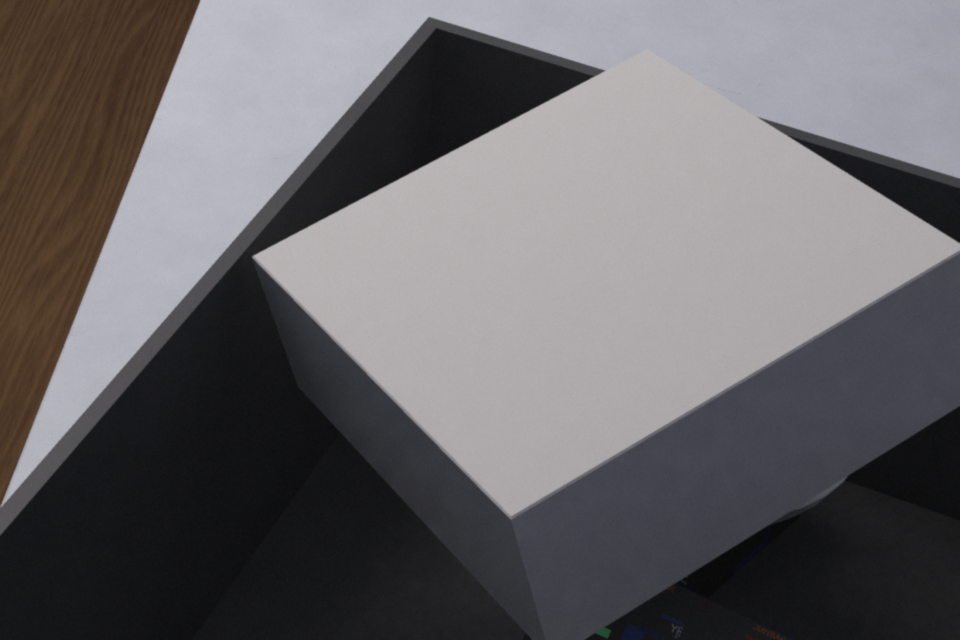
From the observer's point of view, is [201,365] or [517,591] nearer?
[517,591]

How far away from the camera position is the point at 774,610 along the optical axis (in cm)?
107.8

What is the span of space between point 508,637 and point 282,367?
18.3 centimetres

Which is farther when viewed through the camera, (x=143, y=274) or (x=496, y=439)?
(x=143, y=274)

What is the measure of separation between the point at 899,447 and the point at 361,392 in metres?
0.384

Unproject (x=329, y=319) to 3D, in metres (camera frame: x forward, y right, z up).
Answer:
(0.879, -0.066, 0.000)

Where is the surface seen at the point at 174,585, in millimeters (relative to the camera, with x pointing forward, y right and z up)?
(984, -149, -129)

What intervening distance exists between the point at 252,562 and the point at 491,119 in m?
0.272

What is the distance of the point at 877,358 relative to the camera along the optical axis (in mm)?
828

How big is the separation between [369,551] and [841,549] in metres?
0.261

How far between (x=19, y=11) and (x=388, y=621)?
6.904 ft

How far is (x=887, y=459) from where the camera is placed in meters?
1.134

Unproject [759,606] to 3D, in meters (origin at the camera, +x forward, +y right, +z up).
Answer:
(1.079, 0.149, -0.153)

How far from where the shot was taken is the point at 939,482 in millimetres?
1128

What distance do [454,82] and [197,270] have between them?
0.246 m

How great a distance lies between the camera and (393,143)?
1077 mm

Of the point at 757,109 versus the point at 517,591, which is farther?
the point at 757,109

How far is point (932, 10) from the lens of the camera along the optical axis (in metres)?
1.554

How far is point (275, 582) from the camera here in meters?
1.065

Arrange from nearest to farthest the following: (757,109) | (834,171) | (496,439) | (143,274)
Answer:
(496,439) → (834,171) → (143,274) → (757,109)

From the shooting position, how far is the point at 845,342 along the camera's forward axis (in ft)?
2.667

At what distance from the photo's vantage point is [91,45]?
291.3 cm

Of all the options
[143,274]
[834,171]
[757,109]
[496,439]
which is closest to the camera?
[496,439]
